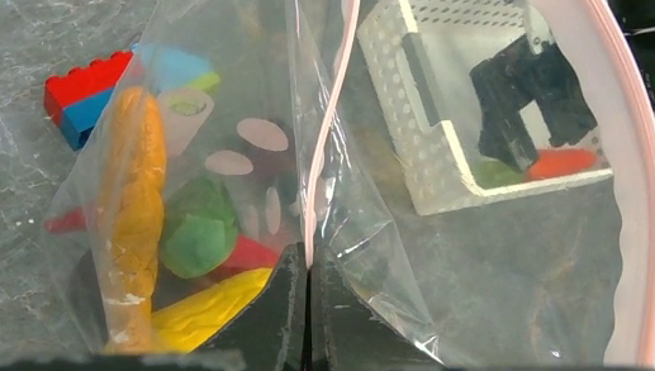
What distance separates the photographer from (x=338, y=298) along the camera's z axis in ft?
0.342

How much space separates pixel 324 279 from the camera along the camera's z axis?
11.4 centimetres

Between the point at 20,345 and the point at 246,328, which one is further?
the point at 20,345

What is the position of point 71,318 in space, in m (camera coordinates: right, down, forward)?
(-0.157, 0.082, 0.332)

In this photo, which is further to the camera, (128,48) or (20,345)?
(128,48)

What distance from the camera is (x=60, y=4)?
399 millimetres

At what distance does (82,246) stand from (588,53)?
1.025ft

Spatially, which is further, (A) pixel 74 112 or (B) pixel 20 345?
(A) pixel 74 112

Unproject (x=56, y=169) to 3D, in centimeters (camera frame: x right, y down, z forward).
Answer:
(-18.0, -1.1, 35.8)

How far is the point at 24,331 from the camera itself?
317 mm

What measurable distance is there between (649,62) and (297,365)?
0.371m

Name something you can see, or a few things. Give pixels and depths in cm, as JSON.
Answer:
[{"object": "zipper", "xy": [648, 201], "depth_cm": 13.1}]

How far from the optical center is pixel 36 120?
14.26 inches

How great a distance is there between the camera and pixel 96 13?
41.1 cm

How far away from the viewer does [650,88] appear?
0.363 metres

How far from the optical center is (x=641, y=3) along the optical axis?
13.66 inches

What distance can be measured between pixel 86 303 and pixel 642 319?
309 millimetres

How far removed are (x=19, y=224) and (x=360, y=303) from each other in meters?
0.307
